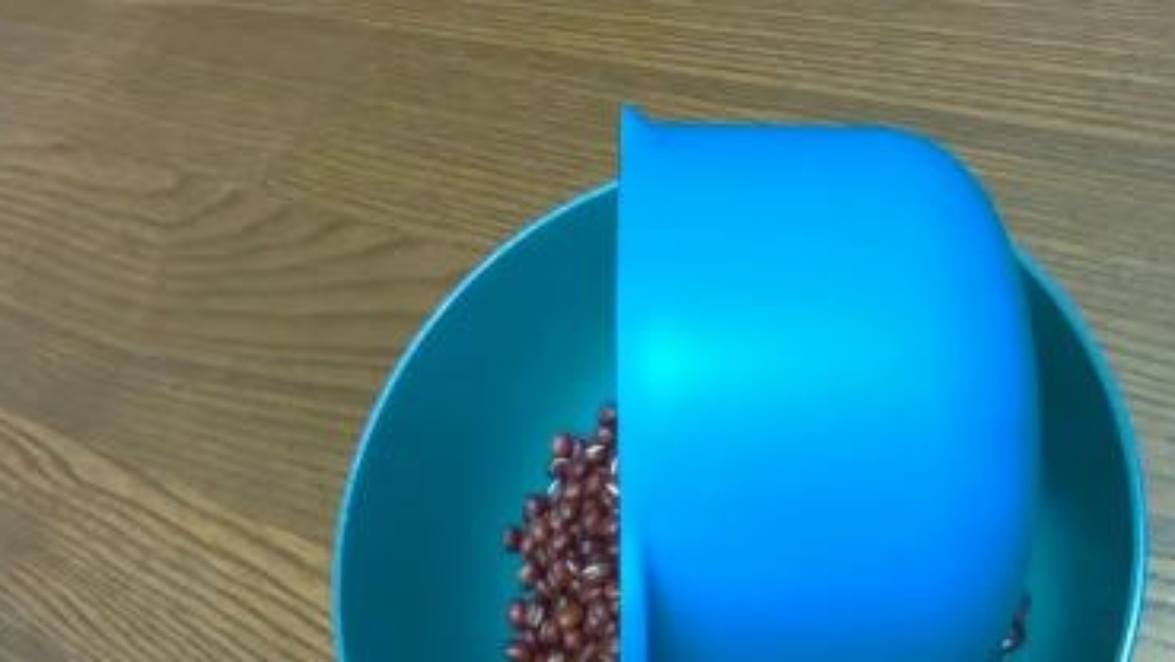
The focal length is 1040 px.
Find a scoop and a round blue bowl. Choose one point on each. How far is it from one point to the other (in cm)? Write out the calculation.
Scoop: pixel (819, 326), depth ≈ 10.7 cm
Round blue bowl: pixel (501, 377), depth ≈ 26.3 cm
Gap across the image ≈ 5.8 cm
Depth gap = 26.3 - 10.7 = 15.6 cm
Total distance = sqrt(gap across the image^2 + depth gap^2) = sqrt(5.8^2 + 15.6^2) = 16.6 cm
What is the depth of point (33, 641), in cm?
38.3
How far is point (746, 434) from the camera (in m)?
0.105
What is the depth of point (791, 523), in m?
0.106
